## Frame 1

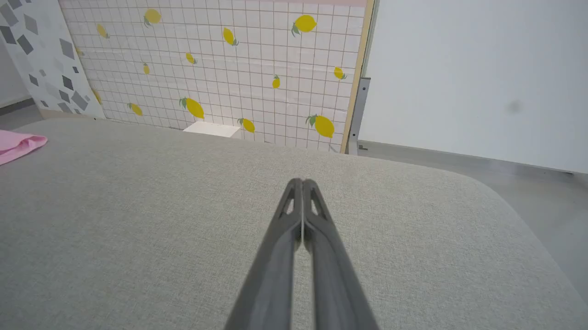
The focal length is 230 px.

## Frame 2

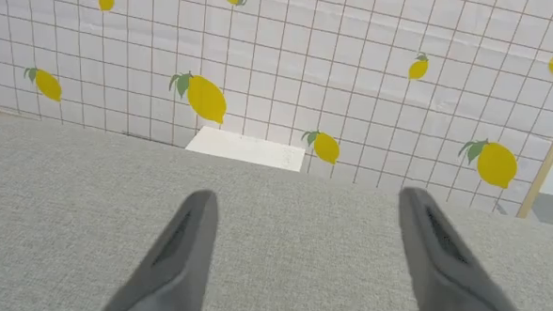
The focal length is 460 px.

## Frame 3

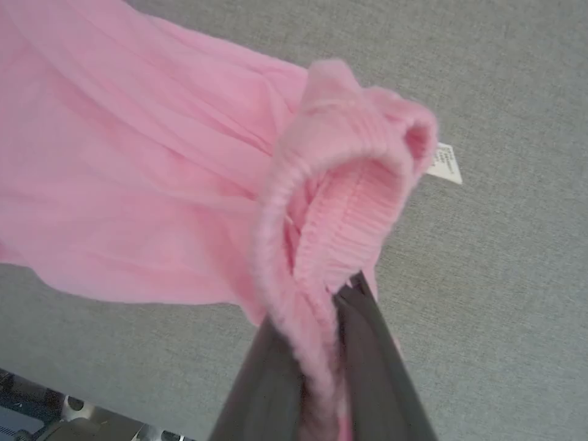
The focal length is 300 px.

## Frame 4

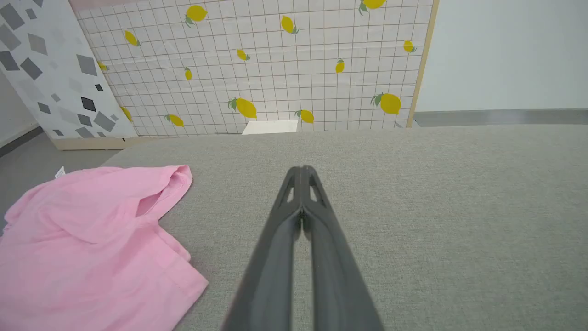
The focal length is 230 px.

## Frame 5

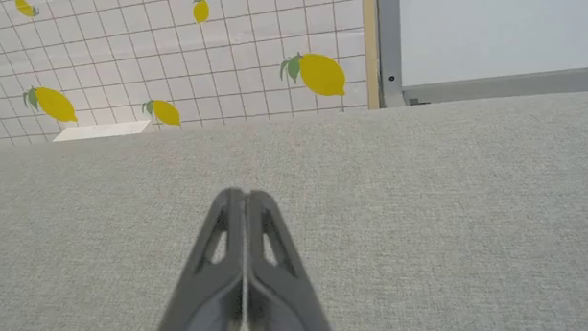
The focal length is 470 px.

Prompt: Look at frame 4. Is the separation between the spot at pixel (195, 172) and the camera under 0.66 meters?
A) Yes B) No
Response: A) Yes

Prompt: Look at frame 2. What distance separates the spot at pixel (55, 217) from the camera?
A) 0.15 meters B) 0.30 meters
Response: B) 0.30 meters

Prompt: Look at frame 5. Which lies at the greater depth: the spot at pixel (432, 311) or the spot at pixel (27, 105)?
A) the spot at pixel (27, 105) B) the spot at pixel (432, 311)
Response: A) the spot at pixel (27, 105)

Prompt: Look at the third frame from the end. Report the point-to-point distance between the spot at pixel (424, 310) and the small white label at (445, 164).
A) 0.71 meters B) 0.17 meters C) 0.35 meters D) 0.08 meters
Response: D) 0.08 meters

